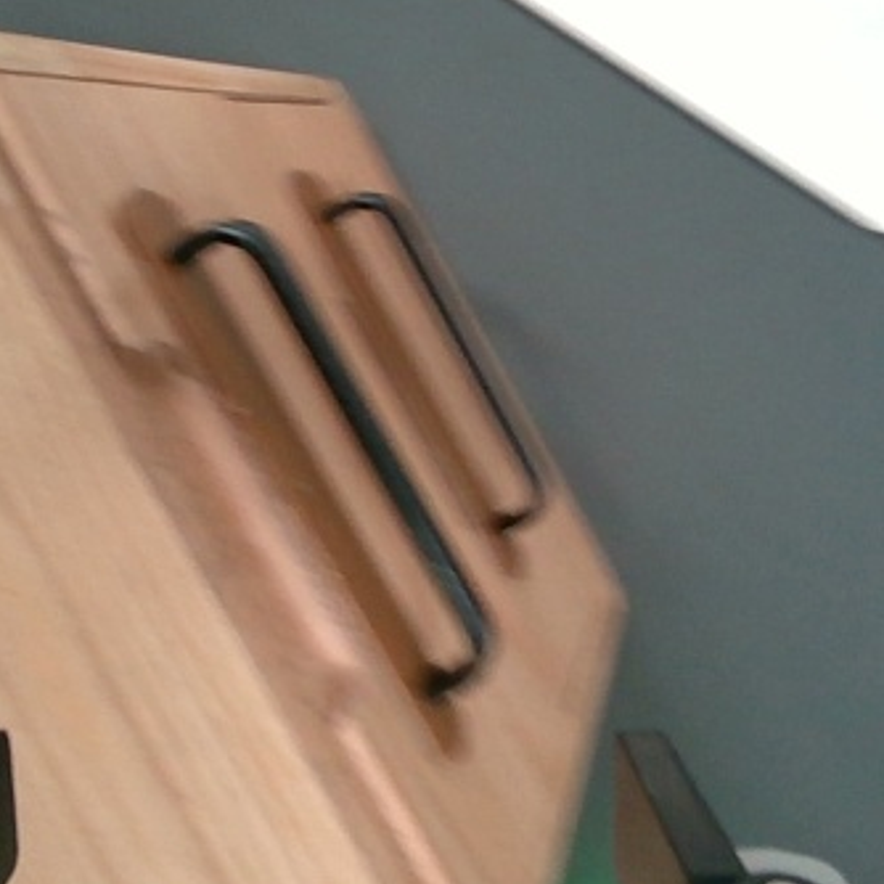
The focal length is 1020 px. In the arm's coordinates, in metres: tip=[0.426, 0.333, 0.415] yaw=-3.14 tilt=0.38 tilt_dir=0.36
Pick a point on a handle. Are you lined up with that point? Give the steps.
Handle: pixel (239, 234)
Going straight down, the gripper lands at: (632, 300)
Error right in the picture ≈ -0.088 m
Error up in the picture ≈ 0.061 m
Picture right, in the arm's axes = (cos(yaw), sin(yaw)) = (cos(-3.14), sin(-3.14)) = (-1.000, -0.002)
Picture up, in the arm's axes = (-sin(yaw), cos(yaw)) = (0.002, -1.000)
Move = error right × picture right + error up × picture up = -0.088 × (-1.000, -0.002) + 0.061 × (0.002, -1.000) = (0.088, -0.061) m
Target = tip + move = (0.426, 0.333) + (0.088, -0.061) = (0.514, 0.272) m
Distance to move = √(0.088² + (-0.061)²) = 0.107 m
Lined up (within 0.02 m)? 0.107 ≥ 0.02, so no
